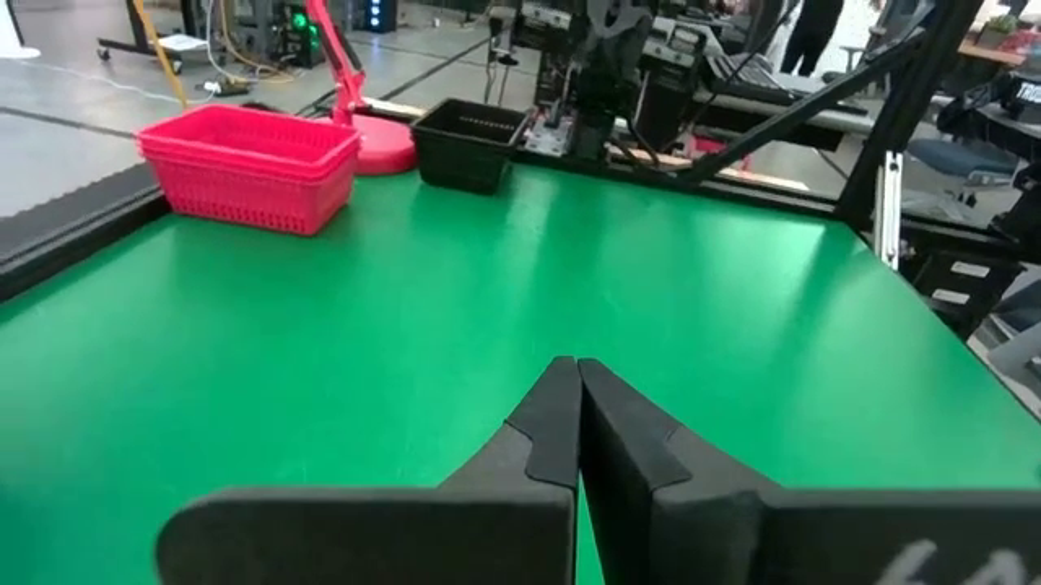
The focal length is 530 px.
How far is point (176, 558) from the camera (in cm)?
3.6
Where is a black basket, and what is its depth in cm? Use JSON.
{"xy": [469, 143], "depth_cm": 55.1}
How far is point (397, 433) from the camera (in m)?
0.293
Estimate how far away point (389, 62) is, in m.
4.536
